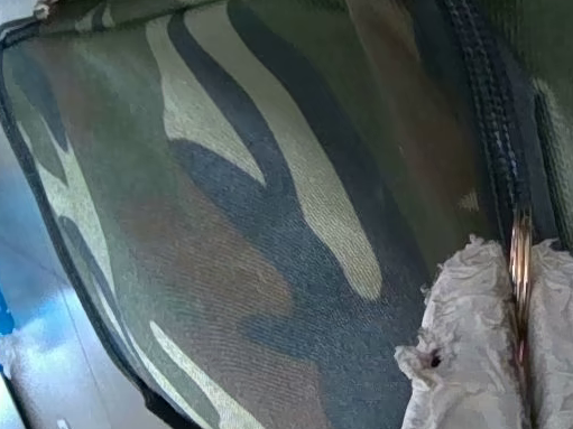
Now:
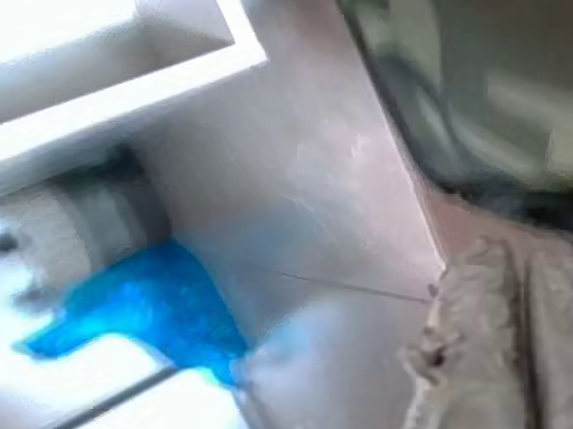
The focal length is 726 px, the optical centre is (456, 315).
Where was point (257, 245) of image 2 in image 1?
[23, 232]
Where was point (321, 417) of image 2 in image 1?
[82, 423]
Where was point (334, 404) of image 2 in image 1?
[95, 418]
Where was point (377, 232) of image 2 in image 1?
hidden
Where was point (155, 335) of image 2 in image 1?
out of view
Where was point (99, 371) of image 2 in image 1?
out of view
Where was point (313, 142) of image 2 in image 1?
hidden
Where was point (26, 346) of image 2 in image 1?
out of view
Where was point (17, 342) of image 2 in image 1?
out of view
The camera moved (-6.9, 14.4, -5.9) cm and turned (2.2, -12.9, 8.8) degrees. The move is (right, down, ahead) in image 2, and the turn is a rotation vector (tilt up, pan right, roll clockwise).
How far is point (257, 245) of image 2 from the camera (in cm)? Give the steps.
Match in image 1: (23, 232)
Lens distortion: small
With the camera's turn undone = (23, 232) rotated by (-2.2, 12.9, -8.8) degrees = (217, 316)
Parallax in y = 316 − 245 = 71 px
Pixels from centre = 316 − 315 = 1 px
Depth = (focal length × move down − pixels from centre × move ahead) ÷ parallax = (726 × 14.4 − 1 × (-5.9)) ÷ 71 = (10454.4 − (-5.9)) ÷ 71 = 10460.3 ÷ 71 = 147.3 cm
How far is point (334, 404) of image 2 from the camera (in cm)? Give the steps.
Match in image 1: (95, 418)
Lens distortion: small
With the camera's turn undone = (95, 418) rotated by (-2.2, 12.9, -8.8) degrees = (299, 476)
Parallax in y = 476 − 404 = 72 px
Pixels from centre = 476 − 315 = 161 px
Depth = (focal length × move down − pixels from centre × move ahead) ÷ parallax = (726 × 14.4 − 161 × (-5.9)) ÷ 72 = (10454.4 − (-949.9)) ÷ 72 = 11404.3 ÷ 72 = 158.4 cm
